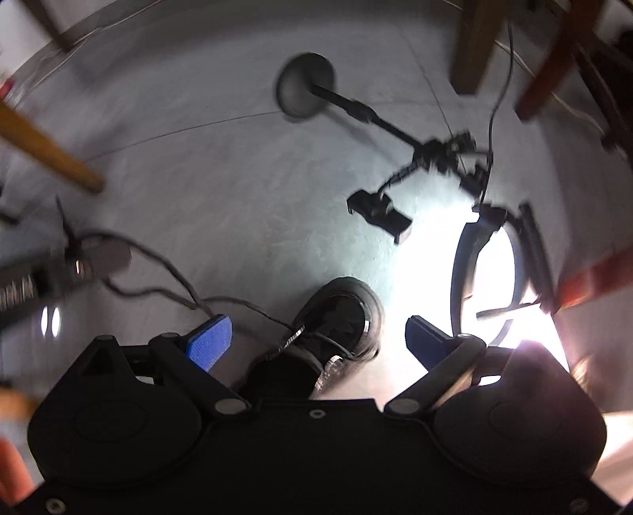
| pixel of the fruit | not in this picture |
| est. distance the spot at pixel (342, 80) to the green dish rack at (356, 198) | no green dish rack visible |
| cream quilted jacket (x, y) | cream quilted jacket not found |
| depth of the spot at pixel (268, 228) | 40.3 centimetres |
